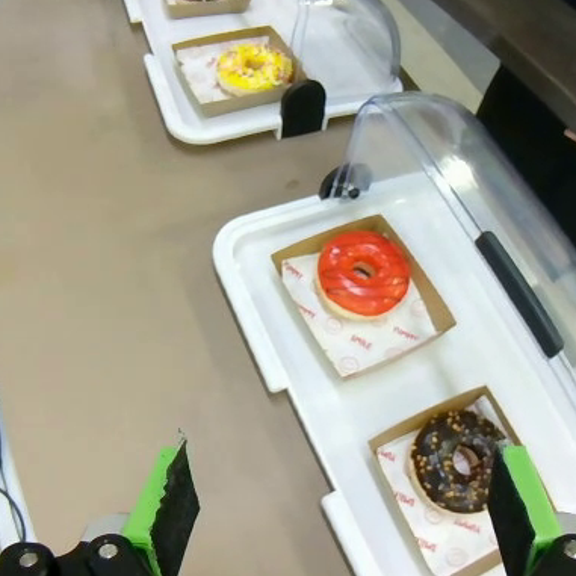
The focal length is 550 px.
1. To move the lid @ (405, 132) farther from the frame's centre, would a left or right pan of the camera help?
Left
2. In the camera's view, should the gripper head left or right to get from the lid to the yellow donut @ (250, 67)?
Left
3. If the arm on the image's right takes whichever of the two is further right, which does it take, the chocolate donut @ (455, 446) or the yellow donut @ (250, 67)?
The chocolate donut
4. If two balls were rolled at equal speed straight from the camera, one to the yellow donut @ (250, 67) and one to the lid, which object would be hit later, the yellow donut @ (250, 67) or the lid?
The yellow donut
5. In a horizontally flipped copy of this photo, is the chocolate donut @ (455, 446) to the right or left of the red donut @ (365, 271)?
Left
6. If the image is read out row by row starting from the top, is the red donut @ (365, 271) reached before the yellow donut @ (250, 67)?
No
